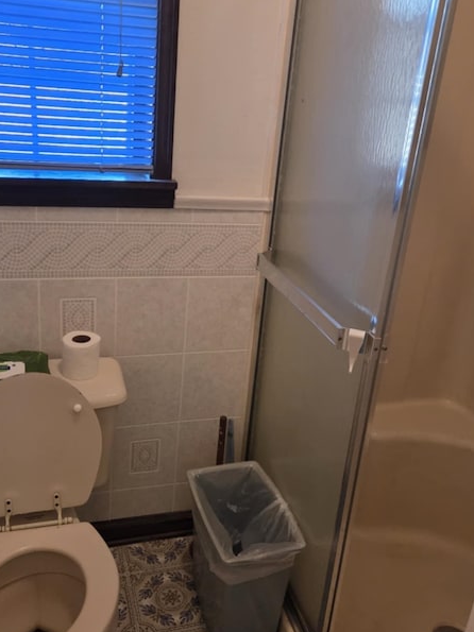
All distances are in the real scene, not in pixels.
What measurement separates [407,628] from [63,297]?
1.40 meters

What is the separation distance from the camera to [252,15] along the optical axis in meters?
1.62

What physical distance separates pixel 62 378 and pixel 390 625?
3.95 ft

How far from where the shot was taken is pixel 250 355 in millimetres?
1985

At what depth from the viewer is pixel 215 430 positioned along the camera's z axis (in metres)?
2.05

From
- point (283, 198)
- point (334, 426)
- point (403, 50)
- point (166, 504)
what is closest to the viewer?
point (403, 50)

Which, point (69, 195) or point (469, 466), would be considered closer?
point (69, 195)

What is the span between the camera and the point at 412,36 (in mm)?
1137

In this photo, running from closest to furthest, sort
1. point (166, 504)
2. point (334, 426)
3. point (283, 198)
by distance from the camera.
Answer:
point (334, 426), point (283, 198), point (166, 504)

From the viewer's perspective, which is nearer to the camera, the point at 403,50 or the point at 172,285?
the point at 403,50

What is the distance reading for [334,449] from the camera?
1.48 metres

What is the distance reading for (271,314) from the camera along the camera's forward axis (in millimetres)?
1880

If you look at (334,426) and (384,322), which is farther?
(334,426)

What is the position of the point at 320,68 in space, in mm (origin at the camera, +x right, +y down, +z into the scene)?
(212, -632, 1534)

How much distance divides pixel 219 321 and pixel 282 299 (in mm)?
231

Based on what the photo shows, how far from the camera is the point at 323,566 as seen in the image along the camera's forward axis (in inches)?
61.3

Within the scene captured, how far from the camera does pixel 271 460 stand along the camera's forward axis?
193 centimetres

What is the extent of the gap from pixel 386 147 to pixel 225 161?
24.1 inches

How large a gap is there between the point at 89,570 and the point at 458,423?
132 centimetres

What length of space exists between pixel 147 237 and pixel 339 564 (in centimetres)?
102

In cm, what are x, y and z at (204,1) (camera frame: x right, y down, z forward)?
(-9, -83, 158)

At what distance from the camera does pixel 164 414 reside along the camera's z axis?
196 centimetres

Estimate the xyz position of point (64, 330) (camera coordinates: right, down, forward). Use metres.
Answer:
(-0.51, 0.04, 1.76)
